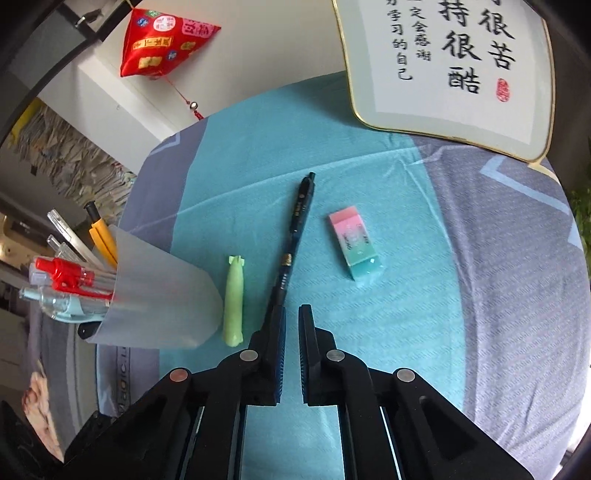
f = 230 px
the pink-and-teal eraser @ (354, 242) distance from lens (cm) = 14
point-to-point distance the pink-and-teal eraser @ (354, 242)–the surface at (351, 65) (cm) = 15
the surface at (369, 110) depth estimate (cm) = 16
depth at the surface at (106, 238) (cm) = 11
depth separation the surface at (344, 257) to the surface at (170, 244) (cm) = 7
